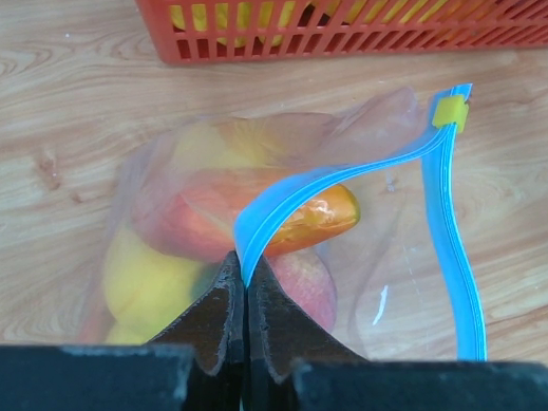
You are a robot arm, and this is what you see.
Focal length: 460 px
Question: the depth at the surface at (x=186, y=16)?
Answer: 291 mm

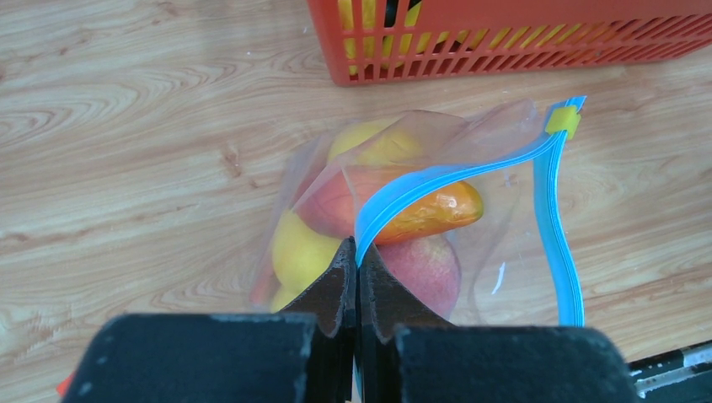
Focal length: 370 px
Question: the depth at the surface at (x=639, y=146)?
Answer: 381 mm

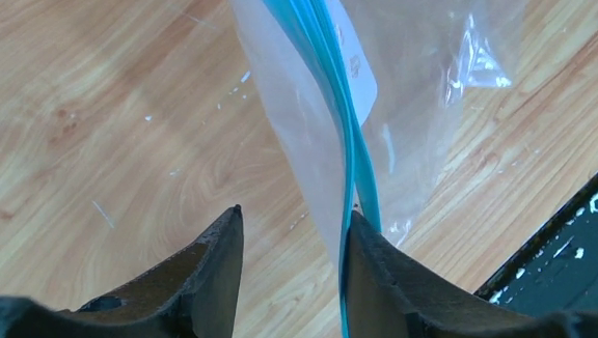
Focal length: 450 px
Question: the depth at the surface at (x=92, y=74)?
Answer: 296 mm

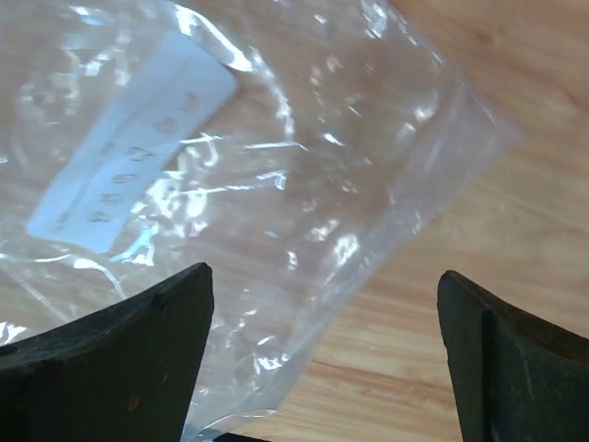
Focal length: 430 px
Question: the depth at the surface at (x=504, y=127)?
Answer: 202 mm

